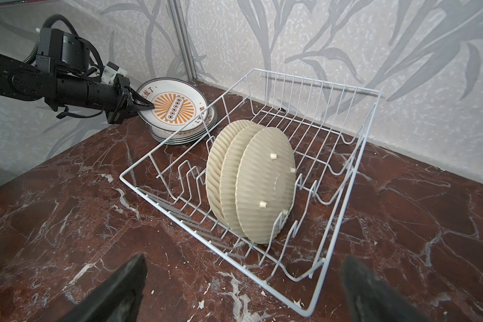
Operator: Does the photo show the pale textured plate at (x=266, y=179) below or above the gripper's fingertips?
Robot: above
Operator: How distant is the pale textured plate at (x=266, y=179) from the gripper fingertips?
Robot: approximately 0.206 meters
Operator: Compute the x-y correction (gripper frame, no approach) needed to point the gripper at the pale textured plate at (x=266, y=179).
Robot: 0.035 meters right, 0.079 meters down
